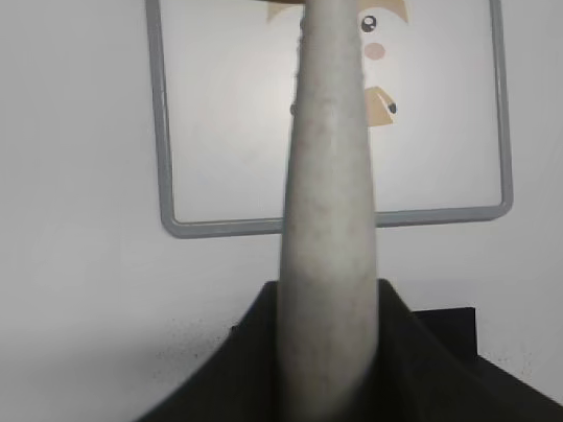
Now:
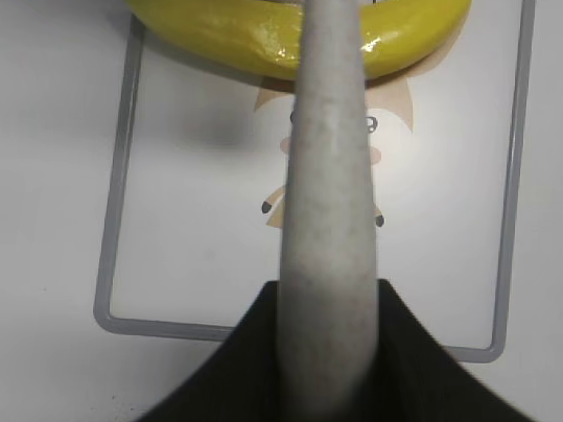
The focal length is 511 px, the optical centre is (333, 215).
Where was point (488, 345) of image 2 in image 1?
[498, 203]
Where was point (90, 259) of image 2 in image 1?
[148, 177]
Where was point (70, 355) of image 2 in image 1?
[147, 263]
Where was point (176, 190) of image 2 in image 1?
[212, 105]
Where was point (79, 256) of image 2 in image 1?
[138, 176]
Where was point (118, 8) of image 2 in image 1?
out of view
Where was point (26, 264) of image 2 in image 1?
[92, 190]
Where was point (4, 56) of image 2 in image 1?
[34, 5]
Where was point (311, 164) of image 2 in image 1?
moved
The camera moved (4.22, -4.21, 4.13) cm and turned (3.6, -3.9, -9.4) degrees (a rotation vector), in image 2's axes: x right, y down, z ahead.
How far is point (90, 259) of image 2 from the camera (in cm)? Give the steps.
In image 1: (148, 177)
Lens distortion: small
With the camera's turn undone = (148, 177) rotated by (-3.6, 3.9, 9.4) degrees = (193, 183)
Disparity in x = 193 - 90 = 103 px
Pixels from centre = 193 - 333 = -140 px
Depth = (focal length × move right - pixels from centre × move ahead) / disparity = (511 × 4.22 - (-140) × 4.13) / 103 = (2156.42 - (-578.2)) / 103 = 2734.62 / 103 = 26.5 cm
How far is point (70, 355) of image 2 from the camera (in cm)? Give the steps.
In image 1: (147, 263)
Lens distortion: small
With the camera's turn undone = (147, 263) rotated by (-3.6, 3.9, 9.4) degrees = (177, 266)
Disparity in x = 177 - 70 = 107 px
Pixels from centre = 177 - 333 = -156 px
Depth = (focal length × move right - pixels from centre × move ahead) / disparity = (511 × 4.22 - (-156) × 4.13) / 107 = (2156.42 - (-644.28)) / 107 = 2800.7 / 107 = 26.2 cm
